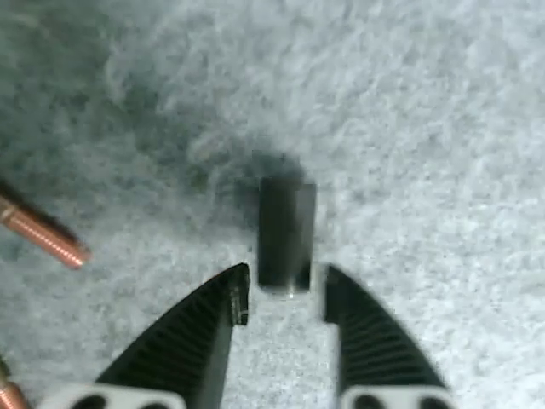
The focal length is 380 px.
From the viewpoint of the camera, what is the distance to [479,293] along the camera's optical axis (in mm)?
140

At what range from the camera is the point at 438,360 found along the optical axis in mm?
150

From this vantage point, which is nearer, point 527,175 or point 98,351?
point 527,175

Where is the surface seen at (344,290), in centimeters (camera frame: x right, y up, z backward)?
(1.8, -2.5, -11.3)

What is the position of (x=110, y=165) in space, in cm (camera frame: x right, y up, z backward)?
(-5.8, 1.3, -12.9)

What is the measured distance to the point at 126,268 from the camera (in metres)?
0.141

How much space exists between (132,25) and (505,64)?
11.2cm

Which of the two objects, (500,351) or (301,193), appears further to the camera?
(500,351)

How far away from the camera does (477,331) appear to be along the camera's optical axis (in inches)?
5.70

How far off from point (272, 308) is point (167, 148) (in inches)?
2.73

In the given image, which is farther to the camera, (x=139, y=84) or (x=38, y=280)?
(x=38, y=280)

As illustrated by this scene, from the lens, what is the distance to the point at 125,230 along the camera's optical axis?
136 mm

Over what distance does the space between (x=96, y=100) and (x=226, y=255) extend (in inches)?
2.60

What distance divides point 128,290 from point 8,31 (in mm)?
93

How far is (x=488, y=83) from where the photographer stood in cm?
11.7

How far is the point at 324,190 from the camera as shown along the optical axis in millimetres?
129

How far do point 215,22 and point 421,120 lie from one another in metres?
0.069

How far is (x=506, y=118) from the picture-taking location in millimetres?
120

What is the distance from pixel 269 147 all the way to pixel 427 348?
98 mm

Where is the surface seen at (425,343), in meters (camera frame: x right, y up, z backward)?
(0.055, -0.053, -0.148)

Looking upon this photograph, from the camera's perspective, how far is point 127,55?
117mm
